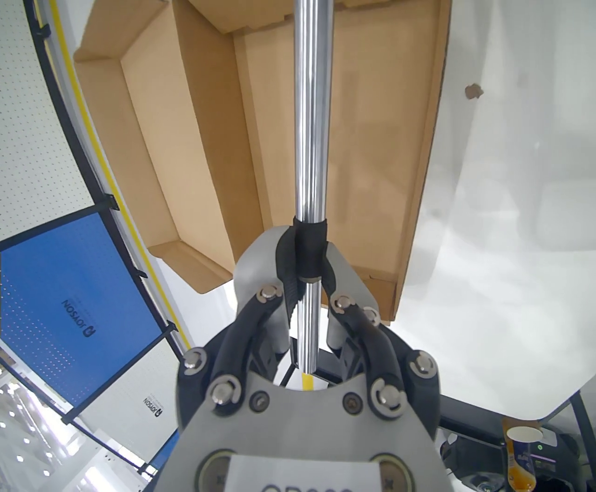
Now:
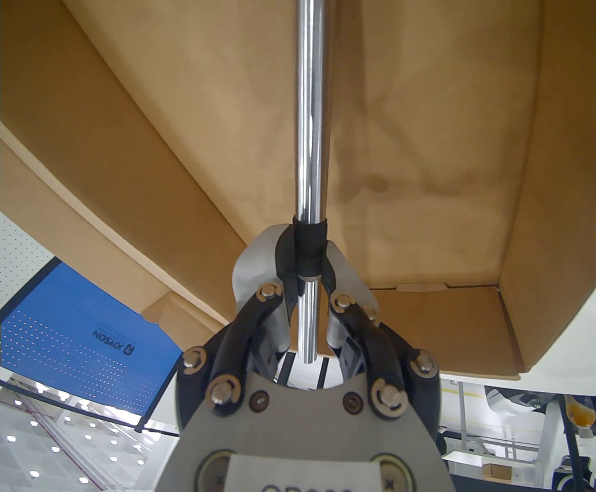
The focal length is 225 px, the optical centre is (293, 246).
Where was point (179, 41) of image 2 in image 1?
[266, 73]
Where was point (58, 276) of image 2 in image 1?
[55, 238]
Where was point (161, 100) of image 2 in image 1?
[244, 98]
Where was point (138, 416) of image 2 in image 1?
[66, 410]
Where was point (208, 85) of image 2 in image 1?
[272, 96]
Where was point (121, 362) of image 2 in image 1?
[74, 345]
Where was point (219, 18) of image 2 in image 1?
[288, 68]
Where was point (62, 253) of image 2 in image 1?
[125, 175]
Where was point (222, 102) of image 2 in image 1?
[276, 106]
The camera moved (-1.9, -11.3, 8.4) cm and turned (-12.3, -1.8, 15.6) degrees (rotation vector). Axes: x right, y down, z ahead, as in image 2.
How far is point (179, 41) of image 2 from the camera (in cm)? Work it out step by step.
Same point in image 1: (266, 73)
Lens distortion: too large to triangulate
Depth: about 11.0 cm
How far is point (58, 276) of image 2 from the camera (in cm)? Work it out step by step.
Same point in image 1: (55, 238)
Lens distortion: too large to triangulate
Depth: about 121.5 cm
